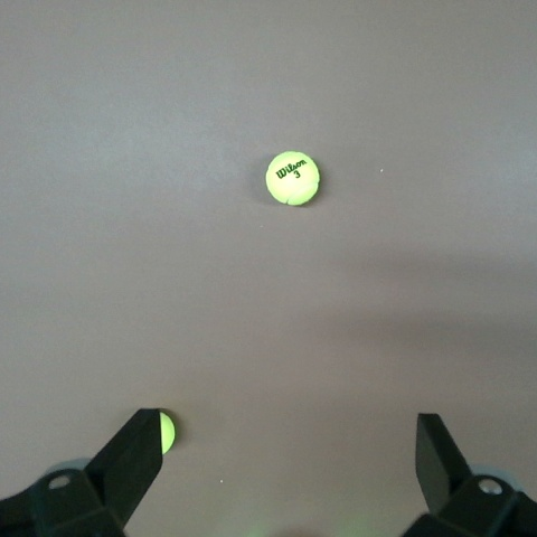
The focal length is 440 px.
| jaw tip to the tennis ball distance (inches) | 16.5 |
